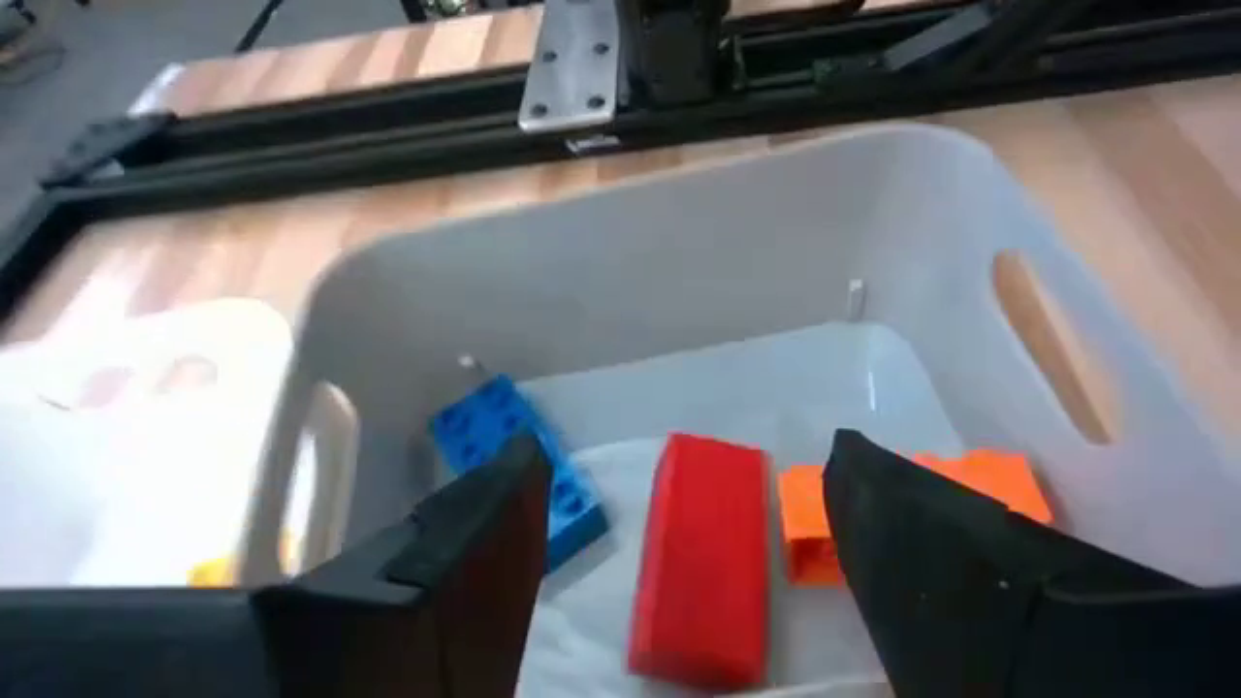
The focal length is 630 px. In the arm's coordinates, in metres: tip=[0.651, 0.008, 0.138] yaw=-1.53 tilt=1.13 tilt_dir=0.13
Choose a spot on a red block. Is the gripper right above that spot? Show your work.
Red block: pixel (699, 565)
Where the gripper would land: (718, 616)
Gap right in the image ~ -0.004 m
Gap up in the image ~ 0.012 m
Image right, in the arm's axes = (cos(yaw), sin(yaw)) = (cos(-1.53), sin(-1.53)) = (0.041, -0.999)
Image up, in the arm's axes = (-sin(yaw), cos(yaw)) = (0.999, 0.041)
Move = gap right * image right + gap up * image up = -0.004 * (0.041, -0.999) + 0.012 * (0.999, 0.041) = (0.012, 0.004) m
New position = tip + move = (0.651, 0.008) + (0.012, 0.004) = (0.663, 0.012) m
Length of the move = sqrt(0.012**2 + 0.004**2) = 0.013 m
Lined up (within 0.02 m)? 0.013 < 0.02, so yes
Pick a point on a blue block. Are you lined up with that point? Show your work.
Blue block: pixel (485, 417)
Where the gripper would land: (718, 616)
Gap right in the image ~ -0.072 m
Gap up in the image ~ 0.072 m
Image right, in the arm's axes = (cos(yaw), sin(yaw)) = (cos(-1.53), sin(-1.53)) = (0.041, -0.999)
Image up, in the arm's axes = (-sin(yaw), cos(yaw)) = (0.999, 0.041)
Move = gap right * image right + gap up * image up = -0.072 * (0.041, -0.999) + 0.072 * (0.999, 0.041) = (0.069, 0.075) m
New position = tip + move = (0.651, 0.008) + (0.069, 0.075) = (0.720, 0.083) m
Length of the move = sqrt(0.069**2 + 0.075**2) = 0.102 m
Lined up (within 0.02 m)? 0.102 >= 0.02, so no
